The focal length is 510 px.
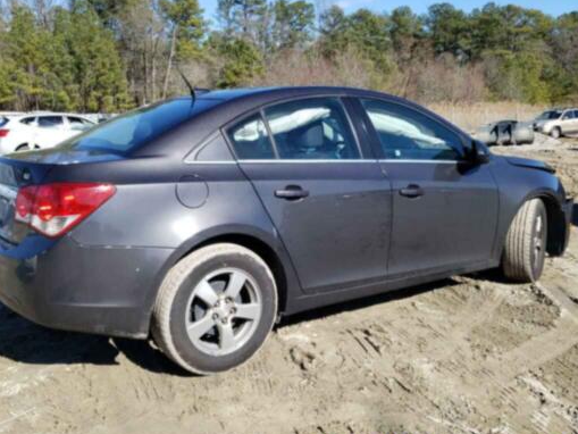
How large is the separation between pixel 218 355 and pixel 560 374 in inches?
75.2

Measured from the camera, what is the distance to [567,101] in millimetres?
67194

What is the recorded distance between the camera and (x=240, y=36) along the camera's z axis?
65.1 metres

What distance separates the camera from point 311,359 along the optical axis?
3.02 metres

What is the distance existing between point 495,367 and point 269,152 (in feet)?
5.88

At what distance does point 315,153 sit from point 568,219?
2.80m

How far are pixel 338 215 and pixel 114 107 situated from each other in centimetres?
4969

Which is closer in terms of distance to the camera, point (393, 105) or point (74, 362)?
point (74, 362)

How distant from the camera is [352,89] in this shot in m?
3.43

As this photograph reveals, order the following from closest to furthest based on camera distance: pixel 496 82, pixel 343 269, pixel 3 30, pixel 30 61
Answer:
pixel 343 269 → pixel 30 61 → pixel 3 30 → pixel 496 82

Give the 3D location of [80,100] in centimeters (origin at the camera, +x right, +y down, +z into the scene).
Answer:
(-1926, -1073, 4632)

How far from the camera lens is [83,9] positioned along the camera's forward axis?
172 feet

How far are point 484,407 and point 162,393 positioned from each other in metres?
1.63

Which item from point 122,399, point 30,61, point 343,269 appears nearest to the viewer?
point 122,399

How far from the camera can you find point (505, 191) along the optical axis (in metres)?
3.95

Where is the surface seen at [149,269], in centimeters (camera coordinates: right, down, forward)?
(-69, 26, 249)

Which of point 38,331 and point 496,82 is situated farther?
point 496,82

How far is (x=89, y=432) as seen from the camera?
7.70ft

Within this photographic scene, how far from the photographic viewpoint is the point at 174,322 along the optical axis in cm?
258

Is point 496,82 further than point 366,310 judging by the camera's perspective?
Yes

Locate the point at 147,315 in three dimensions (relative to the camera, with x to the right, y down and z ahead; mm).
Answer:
(-713, 493, 2543)

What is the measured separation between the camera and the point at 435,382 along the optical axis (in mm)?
2807

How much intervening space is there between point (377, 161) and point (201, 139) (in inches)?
46.4
